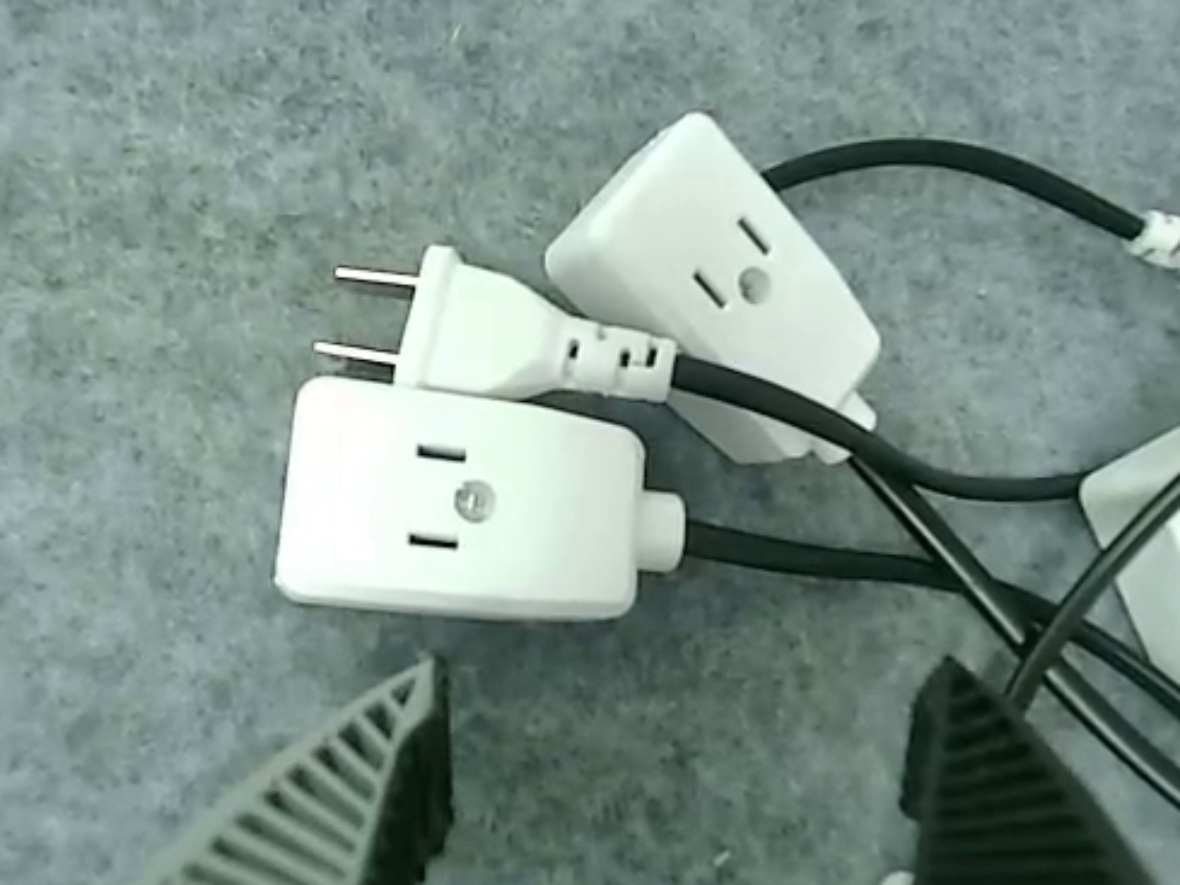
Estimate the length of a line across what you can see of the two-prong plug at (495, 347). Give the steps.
Actual size ≈ 1.8 cm
Endpoints: (488, 396), (507, 277)
Apparent size = √((507 - 488)² + (396 - 277)²) = 121 px
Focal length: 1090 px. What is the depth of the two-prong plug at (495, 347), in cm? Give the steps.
Distance from the camera = focal length · actual size / apparent size = 1090 · 1.8 / 121 = 16.2 cm
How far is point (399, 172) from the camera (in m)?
0.180
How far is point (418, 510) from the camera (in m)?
0.146
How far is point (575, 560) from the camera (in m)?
0.151
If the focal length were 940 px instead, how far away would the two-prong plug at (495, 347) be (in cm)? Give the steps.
Distance from the camera = focal length · actual size / apparent size = 940 · 1.8 / 121 = 14.0 cm
